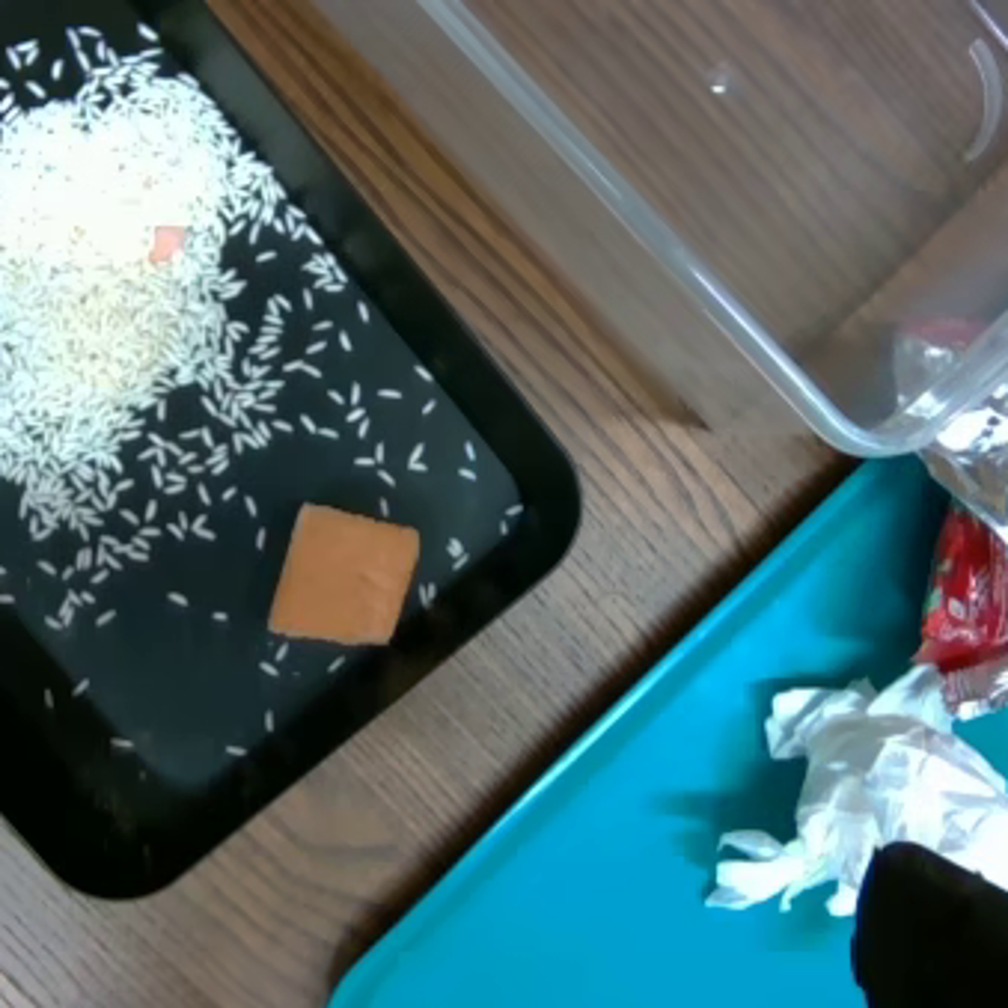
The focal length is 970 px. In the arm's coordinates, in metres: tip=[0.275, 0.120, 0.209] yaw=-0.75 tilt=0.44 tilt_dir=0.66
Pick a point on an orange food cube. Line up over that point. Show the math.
Orange food cube: pixel (355, 551)
Where the gripper would land: (350, 636)
Gap right in the image ≈ 0.001 m
Gap up in the image ≈ 0.025 m
Image right, in the arm's axes = (cos(yaw), sin(yaw)) = (cos(-0.75), sin(-0.75)) = (0.732, -0.682)
Image up, in the arm's axes = (-sin(yaw), cos(yaw)) = (0.682, 0.732)
Move = gap right × image right + gap up × image up = 0.001 × (0.732, -0.682) + 0.025 × (0.682, 0.732) = (0.018, 0.018) m
Goal = tip + move = (0.275, 0.120) + (0.018, 0.018) = (0.293, 0.138) m
Distance to move = √(0.018² + 0.018²) = 0.025 m
Lined up to begin with (within 0.02 m)? 0.025 ≥ 0.02, so no
